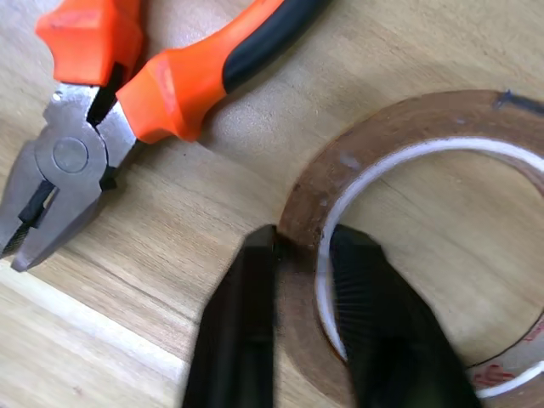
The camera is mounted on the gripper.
Give me the depth of the surface at <435, 117>. Answer: Around 9 cm
Give me the depth of the tape located at <399, 144>. Answer: Around 9 cm
Give me the depth of the surface at <100, 141>. Answer: Around 9 cm
Give me the depth of the surface at <404, 195>. Answer: Around 11 cm
Give me the depth of the surface at <421, 172>. Answer: Around 10 cm
Give me the depth of the surface at <465, 70>. Answer: Around 10 cm
The surface at <189, 269> is how far from the camera? Answer: Around 12 cm
